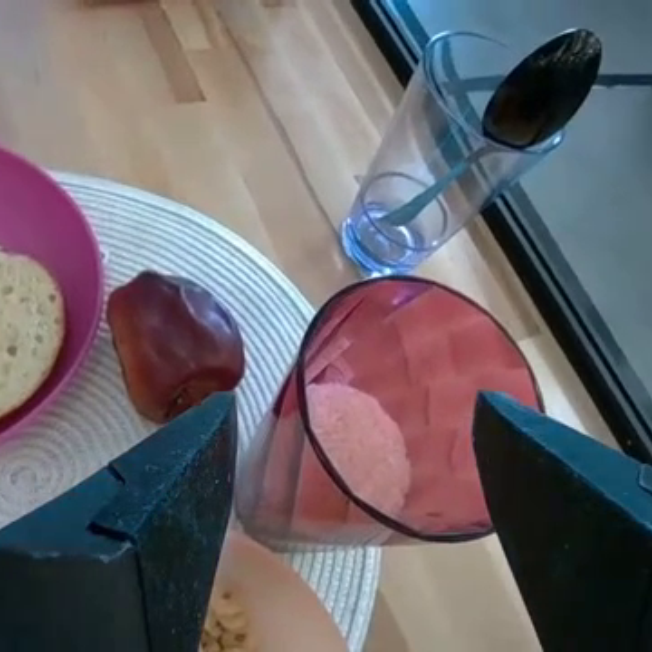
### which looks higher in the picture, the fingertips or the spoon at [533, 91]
The spoon at [533, 91] is higher in the picture.

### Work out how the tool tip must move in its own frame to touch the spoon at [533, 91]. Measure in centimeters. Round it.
The gripper should go 10cm to the right, 6cm up and 21cm forward.

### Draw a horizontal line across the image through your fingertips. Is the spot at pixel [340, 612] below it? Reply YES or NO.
YES.

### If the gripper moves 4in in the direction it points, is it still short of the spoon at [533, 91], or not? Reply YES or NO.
YES.

